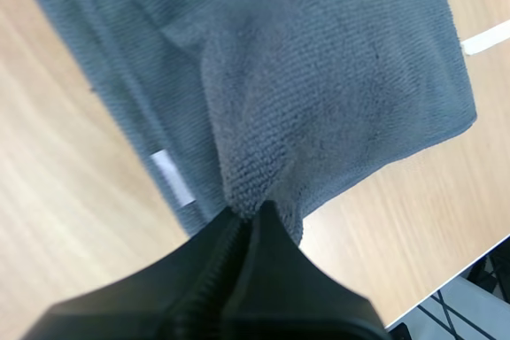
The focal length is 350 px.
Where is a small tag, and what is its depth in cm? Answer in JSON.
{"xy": [160, 158], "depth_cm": 17.2}
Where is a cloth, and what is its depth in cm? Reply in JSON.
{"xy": [172, 9], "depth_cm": 16.1}
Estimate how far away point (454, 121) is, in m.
0.209
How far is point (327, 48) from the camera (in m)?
0.143
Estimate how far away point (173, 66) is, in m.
0.166
